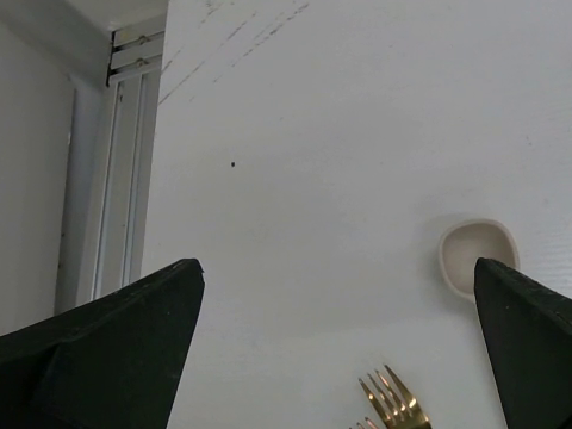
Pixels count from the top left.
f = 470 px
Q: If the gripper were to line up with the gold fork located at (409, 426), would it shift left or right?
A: right
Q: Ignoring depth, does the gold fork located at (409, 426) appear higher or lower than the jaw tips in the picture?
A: lower
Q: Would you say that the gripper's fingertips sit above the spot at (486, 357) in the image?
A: yes
